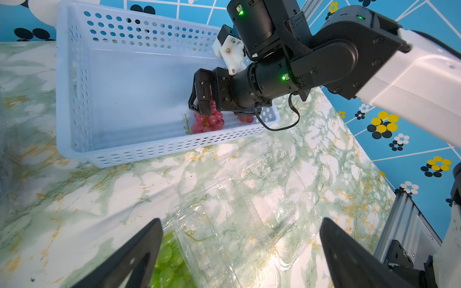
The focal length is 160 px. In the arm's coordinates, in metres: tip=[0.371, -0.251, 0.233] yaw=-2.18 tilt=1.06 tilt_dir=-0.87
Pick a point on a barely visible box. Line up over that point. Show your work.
Barely visible box: pixel (199, 224)
Where the gripper would land: (183, 232)
Offset right in the image ≈ 0.025 m
Offset up in the image ≈ 0.011 m
Image right, in the arm's axes = (cos(yaw), sin(yaw)) = (cos(-2.18), sin(-2.18)) = (-0.572, -0.820)
Image up, in the arm's axes = (-sin(yaw), cos(yaw)) = (0.820, -0.572)
Move = offset right · image right + offset up · image up = 0.025 · (-0.572, -0.820) + 0.011 · (0.820, -0.572) = (-0.005, -0.027) m
Target = tip + move = (0.371, -0.251) + (-0.005, -0.027) = (0.366, -0.278) m
Distance to move = √((-0.005)² + (-0.027)²) = 0.027 m
Lined up before moving (within 0.02 m)? 0.027 ≥ 0.02, so no
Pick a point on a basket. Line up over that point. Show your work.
Basket: pixel (74, 99)
Where the gripper would land: (183, 232)
Offset right in the image ≈ -0.178 m
Offset up in the image ≈ 0.145 m
Image right, in the arm's axes = (cos(yaw), sin(yaw)) = (cos(-2.18), sin(-2.18)) = (-0.572, -0.820)
Image up, in the arm's axes = (-sin(yaw), cos(yaw)) = (0.820, -0.572)
Move = offset right · image right + offset up · image up = -0.178 · (-0.572, -0.820) + 0.145 · (0.820, -0.572) = (0.221, 0.063) m
Target = tip + move = (0.371, -0.251) + (0.221, 0.063) = (0.592, -0.188) m
Distance to move = √(0.221² + 0.063²) = 0.230 m
Lined up before moving (within 0.02 m)? 0.230 ≥ 0.02, so no
